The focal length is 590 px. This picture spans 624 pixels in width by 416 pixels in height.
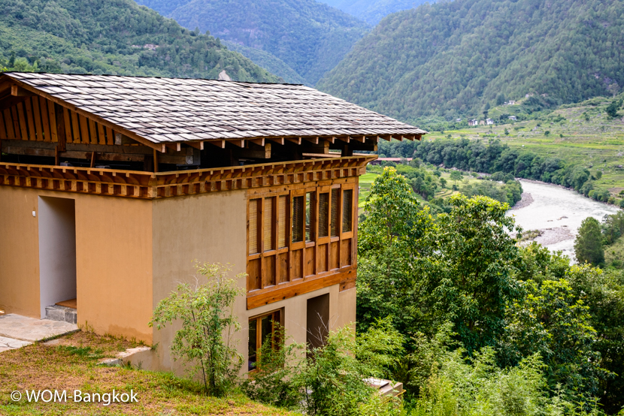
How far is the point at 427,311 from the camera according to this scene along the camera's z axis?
17.4m

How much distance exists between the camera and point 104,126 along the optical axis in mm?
9203

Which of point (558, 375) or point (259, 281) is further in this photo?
point (558, 375)

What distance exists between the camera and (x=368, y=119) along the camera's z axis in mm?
12789

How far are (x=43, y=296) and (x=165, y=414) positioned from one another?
13.9 feet

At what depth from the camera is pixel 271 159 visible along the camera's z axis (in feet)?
37.4

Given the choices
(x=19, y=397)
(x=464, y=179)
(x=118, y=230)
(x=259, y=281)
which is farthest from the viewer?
(x=464, y=179)

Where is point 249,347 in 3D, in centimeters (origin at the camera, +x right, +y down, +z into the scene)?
(-113, 254, 1084)

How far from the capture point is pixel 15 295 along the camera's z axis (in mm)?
10258

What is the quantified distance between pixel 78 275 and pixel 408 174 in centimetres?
5244

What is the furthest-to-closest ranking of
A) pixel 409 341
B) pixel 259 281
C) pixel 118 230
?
pixel 409 341
pixel 259 281
pixel 118 230

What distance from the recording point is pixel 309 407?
29.1 feet

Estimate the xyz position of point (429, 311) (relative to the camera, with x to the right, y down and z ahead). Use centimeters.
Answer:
(342, 300, 1728)

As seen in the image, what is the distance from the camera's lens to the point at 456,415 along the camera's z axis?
966cm

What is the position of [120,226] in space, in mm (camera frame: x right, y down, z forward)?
(-2885, 278, 8969)

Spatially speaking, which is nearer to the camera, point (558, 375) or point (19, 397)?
point (19, 397)

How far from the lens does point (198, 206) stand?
9.37m

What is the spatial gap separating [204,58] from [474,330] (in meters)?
53.4

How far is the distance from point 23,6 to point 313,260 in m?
52.5

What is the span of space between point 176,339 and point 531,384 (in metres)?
7.58

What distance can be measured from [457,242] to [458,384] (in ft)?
21.7

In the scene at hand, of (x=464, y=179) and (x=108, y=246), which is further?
(x=464, y=179)

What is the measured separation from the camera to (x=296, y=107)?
12.0m
